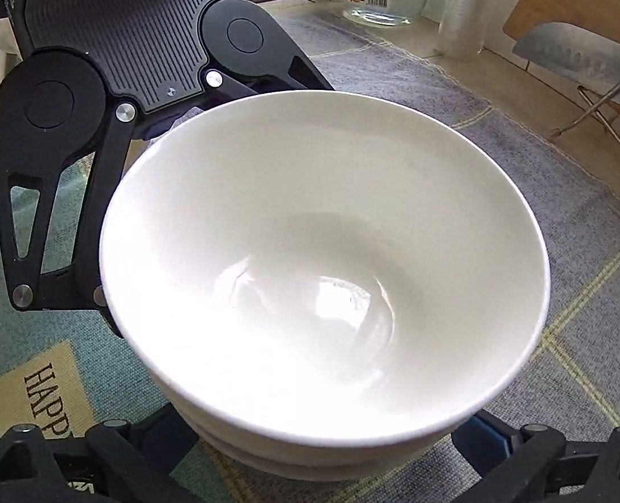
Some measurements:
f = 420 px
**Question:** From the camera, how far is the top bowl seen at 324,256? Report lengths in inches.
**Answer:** 5.5 inches

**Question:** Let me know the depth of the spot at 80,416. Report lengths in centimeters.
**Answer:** 15.1 centimeters

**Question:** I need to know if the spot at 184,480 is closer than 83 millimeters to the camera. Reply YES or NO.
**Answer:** NO

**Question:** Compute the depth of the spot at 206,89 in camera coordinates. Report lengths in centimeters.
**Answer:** 15.3 centimeters

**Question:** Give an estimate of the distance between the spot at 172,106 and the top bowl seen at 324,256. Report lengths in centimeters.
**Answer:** 7.9 centimeters

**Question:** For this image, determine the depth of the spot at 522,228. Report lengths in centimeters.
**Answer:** 10.0 centimeters

